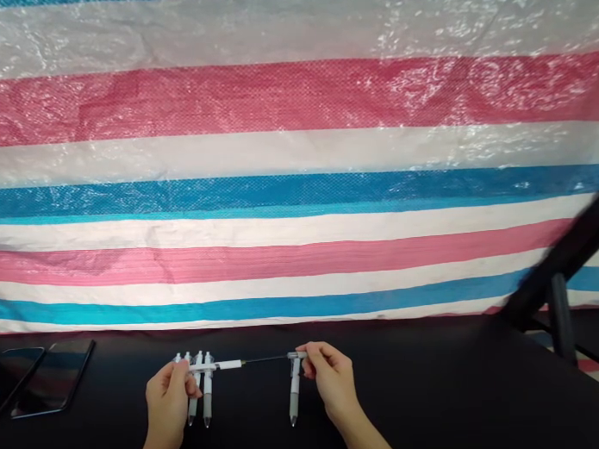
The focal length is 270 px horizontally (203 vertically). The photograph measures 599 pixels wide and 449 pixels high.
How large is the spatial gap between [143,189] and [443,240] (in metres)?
0.43

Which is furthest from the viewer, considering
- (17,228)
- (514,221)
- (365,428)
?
(514,221)

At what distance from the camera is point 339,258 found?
423 mm

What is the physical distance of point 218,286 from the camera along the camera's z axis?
39.0cm

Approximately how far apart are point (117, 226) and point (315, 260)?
292 millimetres

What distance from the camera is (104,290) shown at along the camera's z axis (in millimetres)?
346

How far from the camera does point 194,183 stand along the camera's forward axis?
1.005 feet

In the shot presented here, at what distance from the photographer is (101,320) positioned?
38.9cm

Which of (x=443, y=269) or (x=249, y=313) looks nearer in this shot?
(x=249, y=313)

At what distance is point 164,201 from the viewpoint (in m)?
0.30

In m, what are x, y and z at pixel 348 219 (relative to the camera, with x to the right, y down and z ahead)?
(0.061, -0.006, 0.385)

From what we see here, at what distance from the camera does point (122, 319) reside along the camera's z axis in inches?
15.53

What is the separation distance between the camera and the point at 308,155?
32.9 centimetres

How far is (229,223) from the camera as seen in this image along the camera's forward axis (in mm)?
355

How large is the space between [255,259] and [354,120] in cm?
24.3

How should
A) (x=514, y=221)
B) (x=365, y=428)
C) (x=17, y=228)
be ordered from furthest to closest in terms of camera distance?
(x=514, y=221) → (x=17, y=228) → (x=365, y=428)

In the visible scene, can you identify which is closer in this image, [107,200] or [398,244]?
[107,200]

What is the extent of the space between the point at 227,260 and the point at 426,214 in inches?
11.07

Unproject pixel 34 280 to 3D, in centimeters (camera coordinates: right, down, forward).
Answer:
(-38.2, 10.1, 31.3)

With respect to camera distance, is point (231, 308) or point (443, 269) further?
point (443, 269)

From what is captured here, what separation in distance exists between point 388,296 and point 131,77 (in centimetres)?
53.4

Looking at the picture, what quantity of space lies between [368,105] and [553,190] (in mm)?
280

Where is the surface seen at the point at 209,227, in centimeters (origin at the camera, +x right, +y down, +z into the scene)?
(-12.1, 0.4, 35.4)
